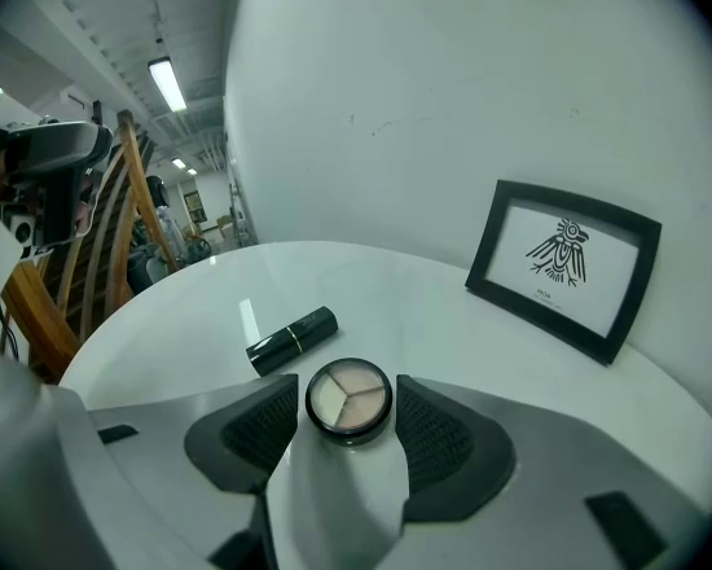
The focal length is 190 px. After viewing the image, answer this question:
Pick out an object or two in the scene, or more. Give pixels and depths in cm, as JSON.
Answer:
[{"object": "black lipstick", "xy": [291, 341], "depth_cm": 13.9}, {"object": "round eyeshadow compact", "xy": [350, 400], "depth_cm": 11.0}]

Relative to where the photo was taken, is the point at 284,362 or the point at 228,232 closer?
the point at 284,362

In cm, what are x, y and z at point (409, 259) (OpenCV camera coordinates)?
(7.5, -3.5, 26.7)

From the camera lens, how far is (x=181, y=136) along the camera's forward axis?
2.28 m

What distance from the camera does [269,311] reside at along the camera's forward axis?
203 millimetres

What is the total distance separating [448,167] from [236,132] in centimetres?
220.2

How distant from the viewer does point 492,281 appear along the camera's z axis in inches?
6.75

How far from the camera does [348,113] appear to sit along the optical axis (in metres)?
0.29

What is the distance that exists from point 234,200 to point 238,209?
0.24m

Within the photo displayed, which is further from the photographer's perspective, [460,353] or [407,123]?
[407,123]

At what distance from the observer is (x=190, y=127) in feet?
7.10

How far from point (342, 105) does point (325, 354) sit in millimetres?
416

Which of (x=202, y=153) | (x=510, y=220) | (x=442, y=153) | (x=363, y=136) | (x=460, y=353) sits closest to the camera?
(x=460, y=353)

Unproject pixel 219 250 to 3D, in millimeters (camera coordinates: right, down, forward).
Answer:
(-2730, -693, 3351)

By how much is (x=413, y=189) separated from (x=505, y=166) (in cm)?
12.6

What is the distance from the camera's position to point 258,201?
146.1 cm

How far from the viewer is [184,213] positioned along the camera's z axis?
3581mm

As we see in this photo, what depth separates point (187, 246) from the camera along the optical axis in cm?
253.0
